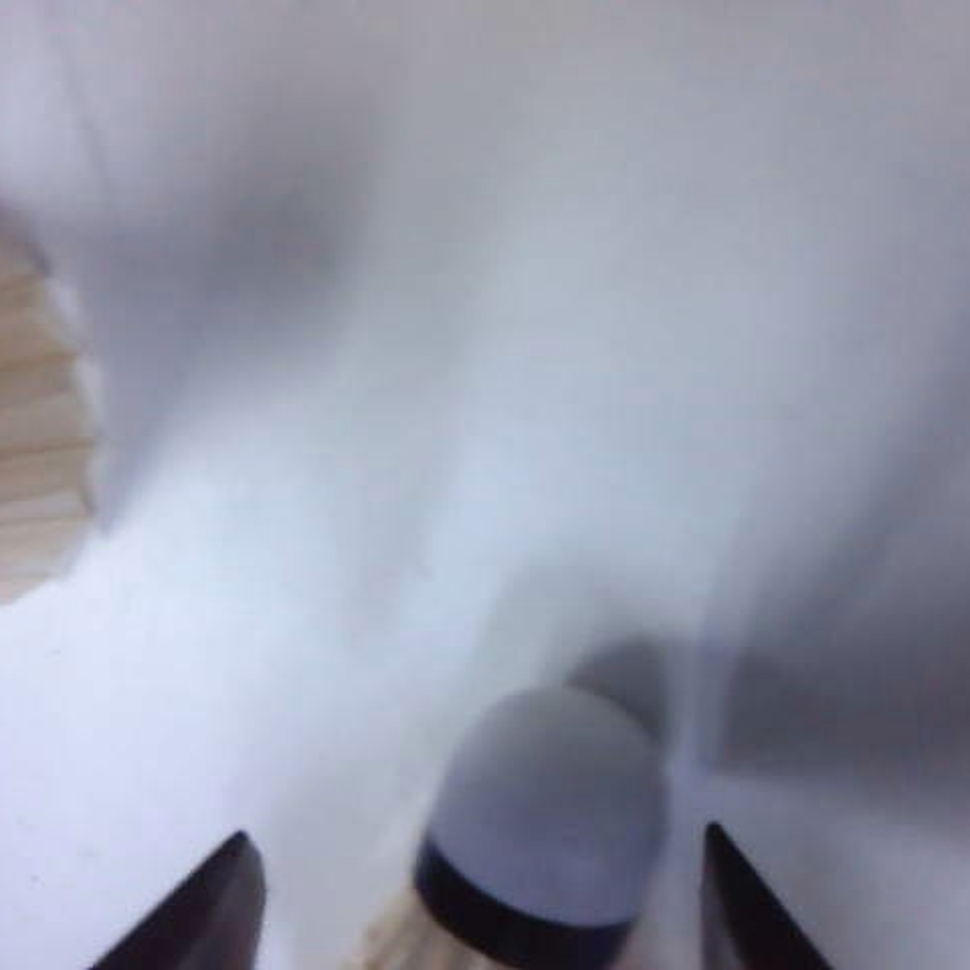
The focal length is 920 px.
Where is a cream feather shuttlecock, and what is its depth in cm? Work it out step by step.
Pixel: (546, 827)
Endpoints: (433, 811), (635, 914)
Apparent size = √((635 - 433)² + (914 - 811)²) = 227 px
Physical size ≈ 2.6 cm
Depth = focal length × physical size / apparent size = 920 × 2.6 / 227 = 10.5 cm
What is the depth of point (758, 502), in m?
0.109
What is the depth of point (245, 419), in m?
0.129
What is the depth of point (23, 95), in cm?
12.6
